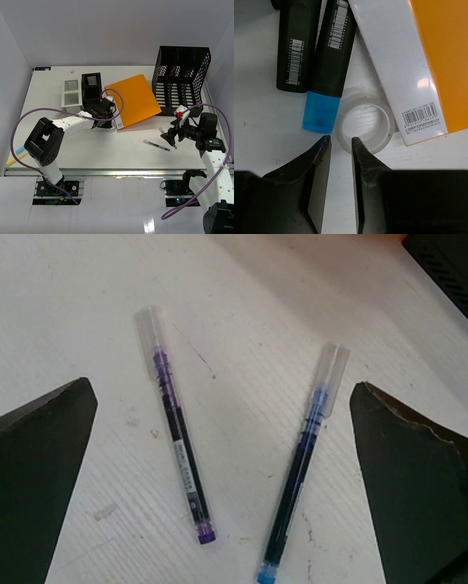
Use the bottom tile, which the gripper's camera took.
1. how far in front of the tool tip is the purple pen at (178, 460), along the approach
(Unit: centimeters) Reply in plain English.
The approach-axis offset between the TCP and the purple pen at (178, 460) is 3.5 cm.
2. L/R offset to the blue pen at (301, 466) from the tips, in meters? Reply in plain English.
The lateral offset of the blue pen at (301, 466) from the gripper fingertips is 0.040 m to the right.
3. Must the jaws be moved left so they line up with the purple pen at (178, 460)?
yes
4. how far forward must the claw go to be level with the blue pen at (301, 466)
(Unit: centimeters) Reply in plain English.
Along the gripper's pointing direction, the blue pen at (301, 466) lies ahead of the fingertips by 3.2 cm.
